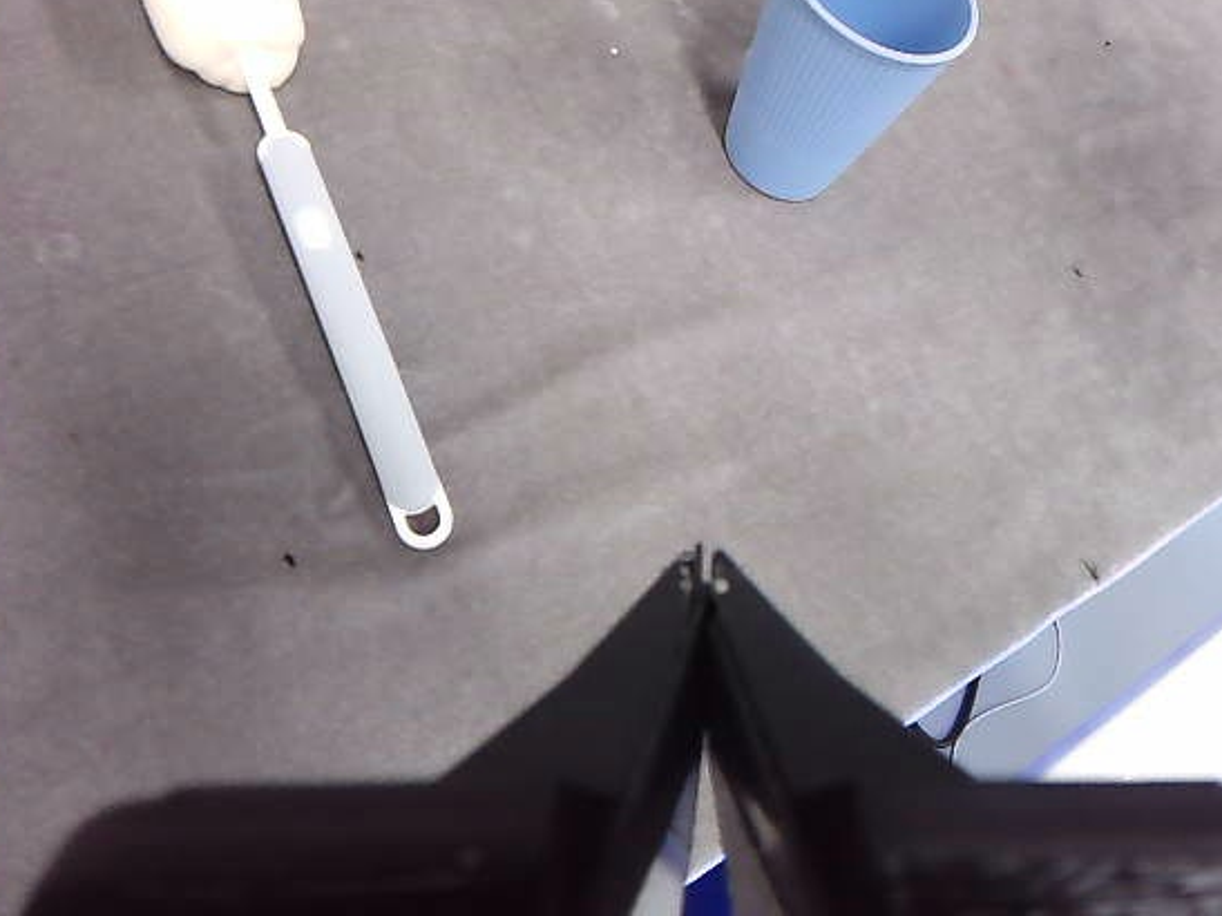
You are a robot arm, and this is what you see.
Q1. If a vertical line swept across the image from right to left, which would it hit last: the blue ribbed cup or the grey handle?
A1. the grey handle

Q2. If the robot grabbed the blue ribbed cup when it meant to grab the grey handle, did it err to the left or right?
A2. right

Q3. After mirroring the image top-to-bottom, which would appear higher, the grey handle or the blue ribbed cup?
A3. the grey handle

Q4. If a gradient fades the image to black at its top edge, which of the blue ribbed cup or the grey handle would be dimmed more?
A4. the blue ribbed cup

